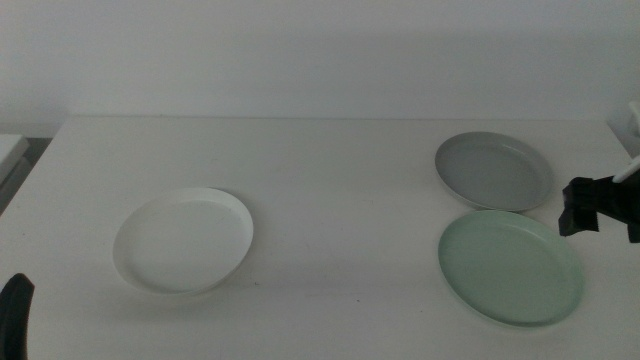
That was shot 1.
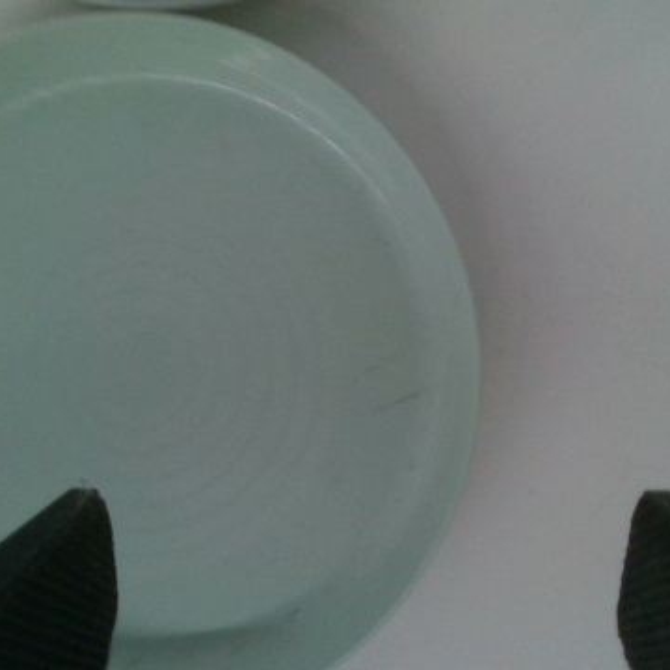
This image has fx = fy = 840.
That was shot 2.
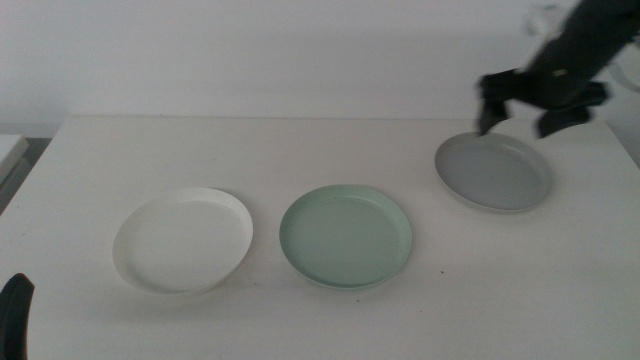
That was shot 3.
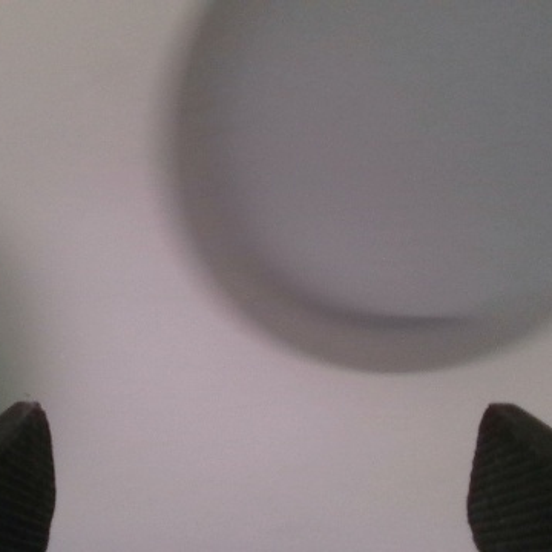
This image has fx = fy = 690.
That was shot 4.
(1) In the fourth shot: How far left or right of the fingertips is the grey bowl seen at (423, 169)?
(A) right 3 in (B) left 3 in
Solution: A
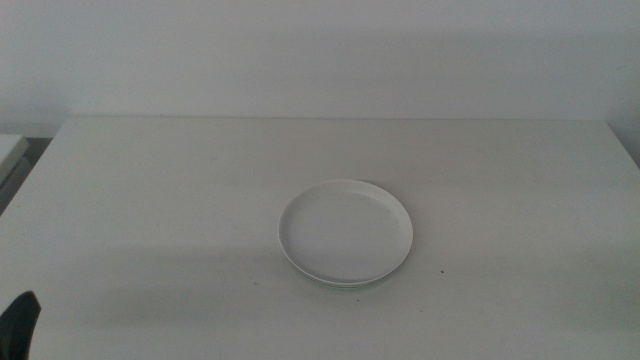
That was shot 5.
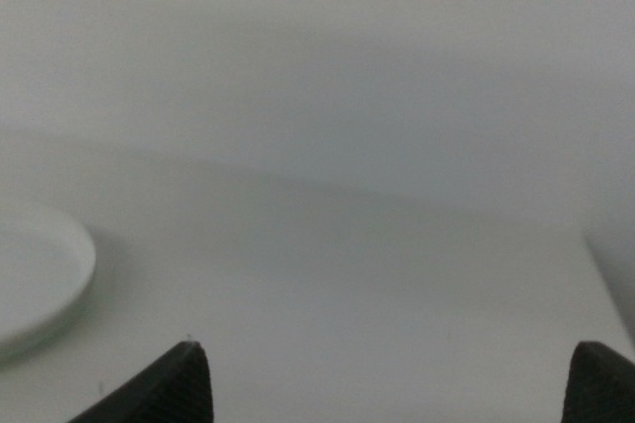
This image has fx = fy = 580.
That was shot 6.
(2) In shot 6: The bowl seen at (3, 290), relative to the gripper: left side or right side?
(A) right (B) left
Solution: B
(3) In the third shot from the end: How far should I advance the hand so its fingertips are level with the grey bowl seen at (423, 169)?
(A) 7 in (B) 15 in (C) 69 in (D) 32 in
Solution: A
